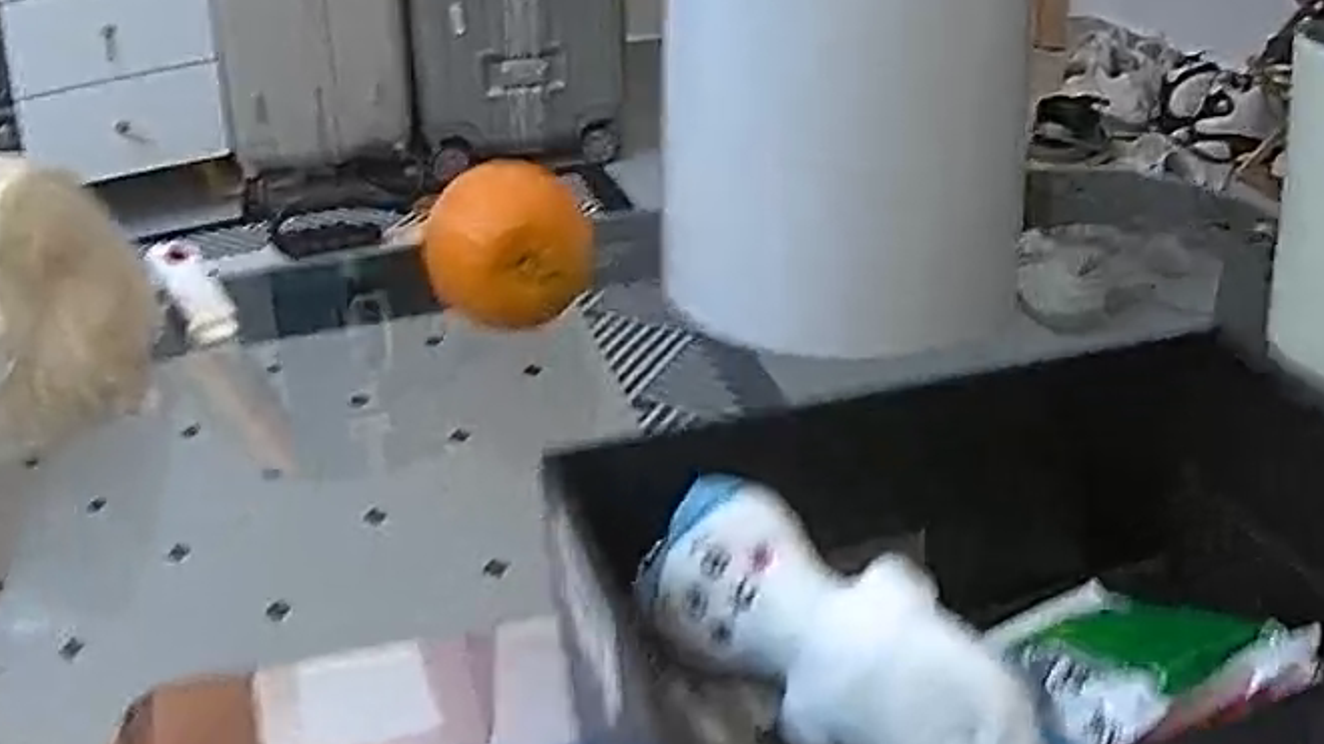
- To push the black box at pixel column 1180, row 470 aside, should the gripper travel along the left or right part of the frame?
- right
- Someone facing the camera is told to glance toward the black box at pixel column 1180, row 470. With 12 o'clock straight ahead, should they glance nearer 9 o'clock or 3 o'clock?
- 9 o'clock
